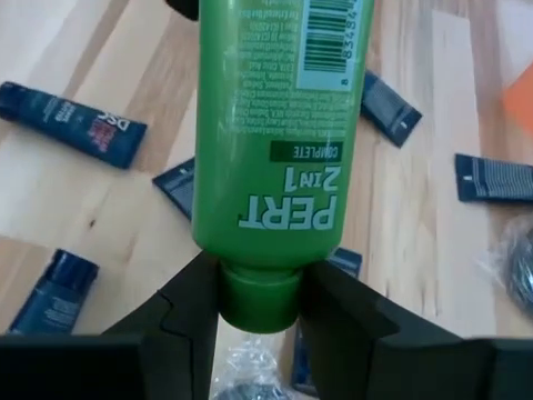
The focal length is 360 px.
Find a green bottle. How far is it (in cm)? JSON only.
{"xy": [283, 46], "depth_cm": 7.0}
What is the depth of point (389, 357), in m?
0.055
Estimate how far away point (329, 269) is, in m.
0.088
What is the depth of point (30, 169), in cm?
26.3
